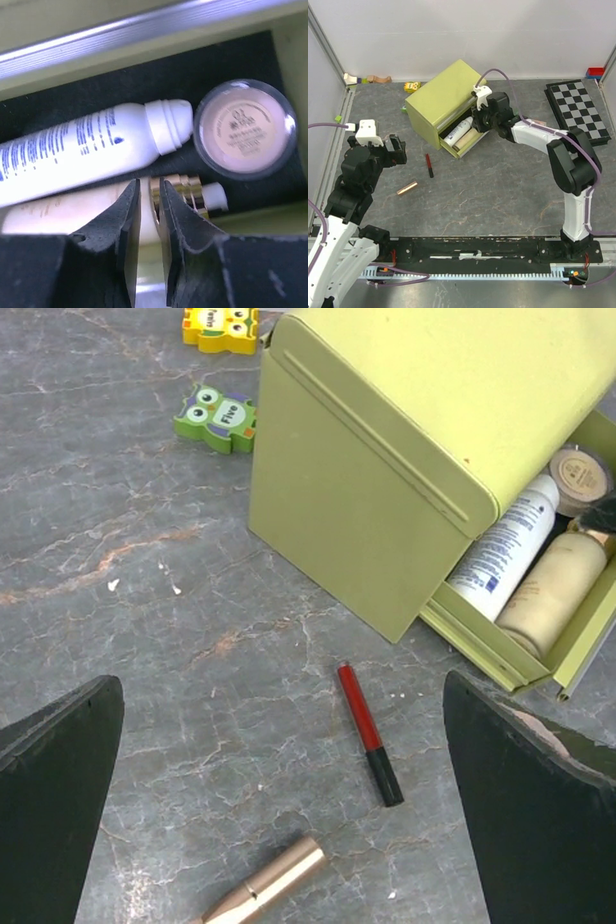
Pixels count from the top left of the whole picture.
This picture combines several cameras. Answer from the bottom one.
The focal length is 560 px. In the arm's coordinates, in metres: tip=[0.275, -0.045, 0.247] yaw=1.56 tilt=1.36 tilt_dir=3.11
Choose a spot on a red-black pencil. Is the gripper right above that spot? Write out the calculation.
Red-black pencil: pixel (369, 732)
Going straight down, the gripper lands at: (250, 813)
Error right in the picture ~ 0.079 m
Error up in the picture ~ 0.052 m
Picture right, in the arm's axes = (cos(yaw), sin(yaw)) = (cos(1.56), sin(1.56)) = (0.011, 1.000)
Picture up, in the arm's axes = (-sin(yaw), cos(yaw)) = (-1.000, 0.011)
Move = error right * picture right + error up * picture up = 0.079 * (0.011, 1.000) + 0.052 * (-1.000, 0.011) = (-0.051, 0.080) m
Target = tip + move = (0.275, -0.045) + (-0.051, 0.080) = (0.224, 0.035) m
Length of the move = sqrt((-0.051)**2 + 0.080**2) = 0.095 m
Lined up (within 0.02 m)? 0.095 >= 0.02, so no
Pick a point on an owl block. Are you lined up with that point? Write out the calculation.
Owl block: pixel (215, 419)
Going straight down, the gripper lands at: (250, 813)
Error right in the picture ~ -0.037 m
Error up in the picture ~ 0.317 m
Picture right, in the arm's axes = (cos(yaw), sin(yaw)) = (cos(1.56), sin(1.56)) = (0.011, 1.000)
Picture up, in the arm's axes = (-sin(yaw), cos(yaw)) = (-1.000, 0.011)
Move = error right * picture right + error up * picture up = -0.037 * (0.011, 1.000) + 0.317 * (-1.000, 0.011) = (-0.317, -0.034) m
Target = tip + move = (0.275, -0.045) + (-0.317, -0.034) = (-0.042, -0.079) m
Length of the move = sqrt((-0.317)**2 + (-0.034)**2) = 0.319 m
Lined up (within 0.02 m)? 0.319 >= 0.02, so no
